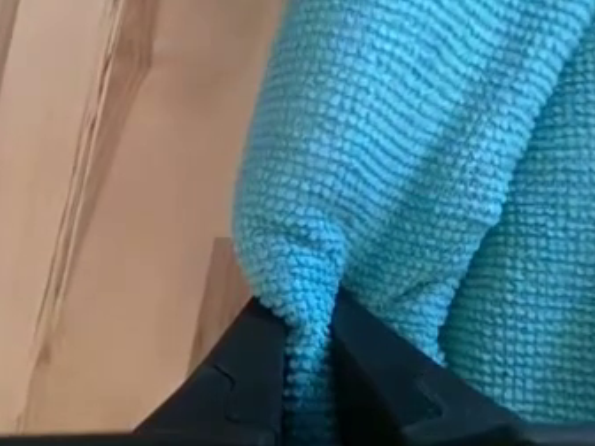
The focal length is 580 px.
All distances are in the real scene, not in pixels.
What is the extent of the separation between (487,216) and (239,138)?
0.057 m

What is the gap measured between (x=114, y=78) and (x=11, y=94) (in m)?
0.040

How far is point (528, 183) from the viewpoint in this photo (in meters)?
0.110

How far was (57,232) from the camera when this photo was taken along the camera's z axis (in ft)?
0.496

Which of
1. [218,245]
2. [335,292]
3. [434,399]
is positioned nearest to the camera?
[434,399]

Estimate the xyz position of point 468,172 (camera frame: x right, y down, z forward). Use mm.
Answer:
(30, -9, 107)

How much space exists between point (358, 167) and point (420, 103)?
1.7 centimetres

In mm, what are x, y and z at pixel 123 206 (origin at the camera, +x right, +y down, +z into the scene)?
(-45, -4, 143)

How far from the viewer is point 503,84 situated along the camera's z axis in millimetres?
109

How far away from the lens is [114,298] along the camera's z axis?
0.465 feet

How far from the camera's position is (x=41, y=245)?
6.02 inches

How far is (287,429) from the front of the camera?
86mm

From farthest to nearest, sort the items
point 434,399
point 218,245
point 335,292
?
point 218,245 > point 335,292 > point 434,399

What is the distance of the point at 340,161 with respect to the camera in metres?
0.097

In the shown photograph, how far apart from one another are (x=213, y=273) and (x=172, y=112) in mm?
42

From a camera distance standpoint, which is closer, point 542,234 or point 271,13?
point 542,234

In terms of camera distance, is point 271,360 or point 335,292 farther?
point 335,292

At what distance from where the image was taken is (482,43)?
10.7 centimetres

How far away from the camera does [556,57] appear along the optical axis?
0.355 ft

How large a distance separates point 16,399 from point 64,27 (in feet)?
0.346

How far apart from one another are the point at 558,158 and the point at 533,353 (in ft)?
0.116

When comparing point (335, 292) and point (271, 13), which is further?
point (271, 13)

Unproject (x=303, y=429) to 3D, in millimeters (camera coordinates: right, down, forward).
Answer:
(1, 31, 86)
